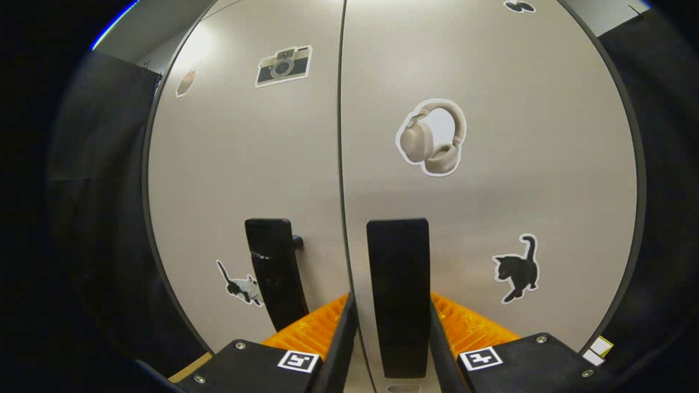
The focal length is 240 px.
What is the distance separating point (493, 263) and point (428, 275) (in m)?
0.057

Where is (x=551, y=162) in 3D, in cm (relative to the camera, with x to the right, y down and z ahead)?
(13.7, -2.6, 11.4)

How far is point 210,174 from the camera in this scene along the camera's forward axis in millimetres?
174

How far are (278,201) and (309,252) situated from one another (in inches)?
1.76

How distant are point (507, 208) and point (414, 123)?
0.290 feet

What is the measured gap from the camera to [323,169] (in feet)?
0.496

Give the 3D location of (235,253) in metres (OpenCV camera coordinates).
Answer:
(-0.096, 0.053, 0.172)

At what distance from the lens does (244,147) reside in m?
0.165

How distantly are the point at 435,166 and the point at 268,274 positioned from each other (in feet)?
0.414

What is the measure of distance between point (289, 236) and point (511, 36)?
0.239 metres

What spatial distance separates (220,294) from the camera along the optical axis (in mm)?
183

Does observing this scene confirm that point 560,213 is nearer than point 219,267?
Yes

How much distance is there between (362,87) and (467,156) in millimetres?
88

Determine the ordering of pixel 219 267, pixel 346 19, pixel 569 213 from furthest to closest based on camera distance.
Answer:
pixel 219 267 → pixel 346 19 → pixel 569 213

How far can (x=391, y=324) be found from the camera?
0.118 metres

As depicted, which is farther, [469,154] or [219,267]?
[219,267]

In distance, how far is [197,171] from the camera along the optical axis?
179 millimetres

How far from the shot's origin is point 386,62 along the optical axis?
0.455 ft

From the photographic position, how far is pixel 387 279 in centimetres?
11.7

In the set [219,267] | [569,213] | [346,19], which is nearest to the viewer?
[569,213]

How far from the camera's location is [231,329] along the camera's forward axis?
187 mm

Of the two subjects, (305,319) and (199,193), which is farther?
(199,193)

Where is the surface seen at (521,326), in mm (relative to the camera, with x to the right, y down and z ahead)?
(132, 125, 121)
